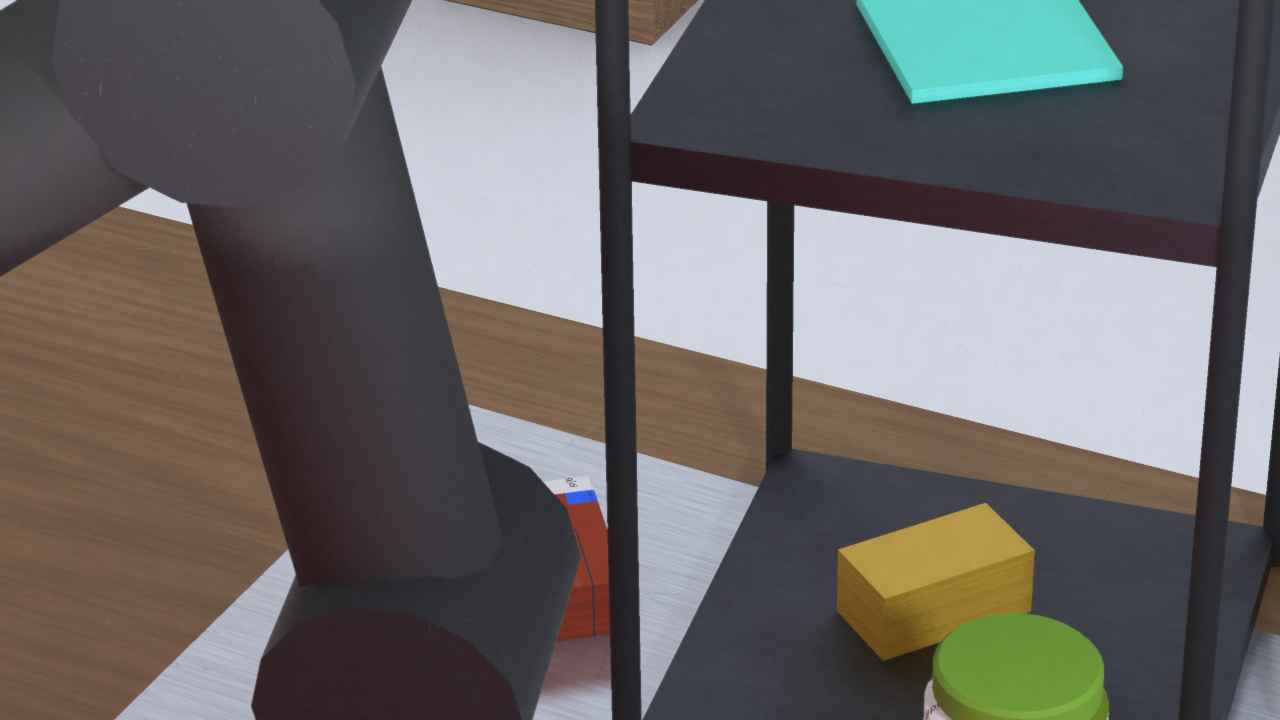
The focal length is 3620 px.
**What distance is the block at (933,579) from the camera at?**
5.3 feet

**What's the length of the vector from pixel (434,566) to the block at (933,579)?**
1.1 feet

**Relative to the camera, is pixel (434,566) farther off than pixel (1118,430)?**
no

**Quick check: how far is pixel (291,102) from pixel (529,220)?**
6.7 feet

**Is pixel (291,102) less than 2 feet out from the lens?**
no

